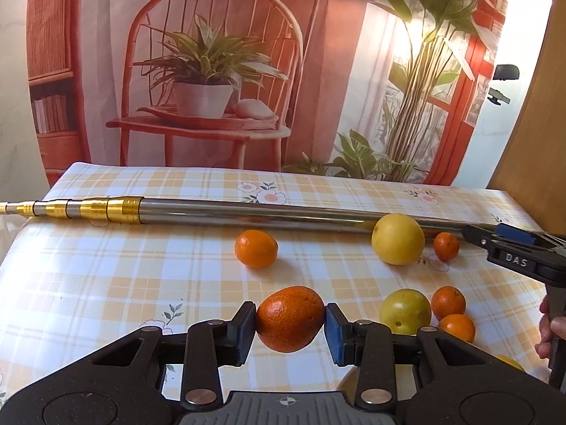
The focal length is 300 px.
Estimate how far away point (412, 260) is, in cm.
30.2
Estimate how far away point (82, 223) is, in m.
0.286
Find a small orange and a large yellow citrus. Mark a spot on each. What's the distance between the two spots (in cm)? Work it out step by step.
Small orange: at (254, 248), depth ≈ 26.9 cm
Large yellow citrus: at (396, 237), depth ≈ 29.0 cm
Gap across the image ≈ 14.0 cm
Depth gap = 29.0 - 26.9 = 2.1 cm
Distance = √(gap across the image² + depth gap²) = √(14.0² + 2.1²) = 14.2 cm
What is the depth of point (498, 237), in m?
0.244
